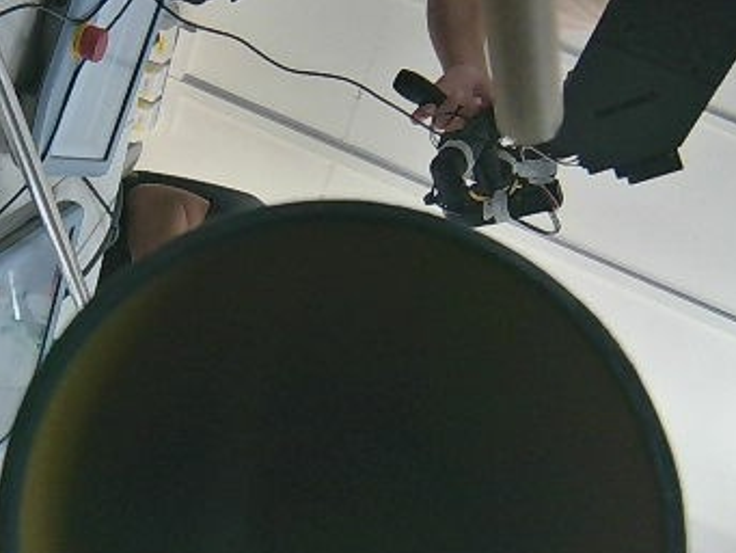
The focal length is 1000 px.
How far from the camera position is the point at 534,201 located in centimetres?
109.3

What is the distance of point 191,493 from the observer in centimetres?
19.1

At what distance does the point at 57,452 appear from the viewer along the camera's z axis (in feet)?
0.57

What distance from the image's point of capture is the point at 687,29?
930 millimetres

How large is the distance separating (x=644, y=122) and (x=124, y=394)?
868mm

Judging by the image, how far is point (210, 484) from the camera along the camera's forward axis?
19.2 centimetres

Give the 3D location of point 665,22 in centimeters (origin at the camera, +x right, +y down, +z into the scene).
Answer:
(25.7, -22.0, 93.3)

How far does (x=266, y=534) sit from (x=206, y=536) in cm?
1.2

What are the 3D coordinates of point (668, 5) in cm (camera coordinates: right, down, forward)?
(25.6, -23.3, 92.6)

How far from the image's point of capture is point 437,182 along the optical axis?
43.93 inches

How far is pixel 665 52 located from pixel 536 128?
846mm

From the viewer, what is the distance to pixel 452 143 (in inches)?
44.35

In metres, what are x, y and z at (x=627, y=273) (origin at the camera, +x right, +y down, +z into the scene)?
(0.612, -0.004, 2.500)

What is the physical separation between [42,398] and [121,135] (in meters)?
0.91

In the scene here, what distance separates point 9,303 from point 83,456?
2.678 ft

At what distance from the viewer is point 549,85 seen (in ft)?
0.46

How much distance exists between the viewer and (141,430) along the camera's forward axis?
18.6 cm
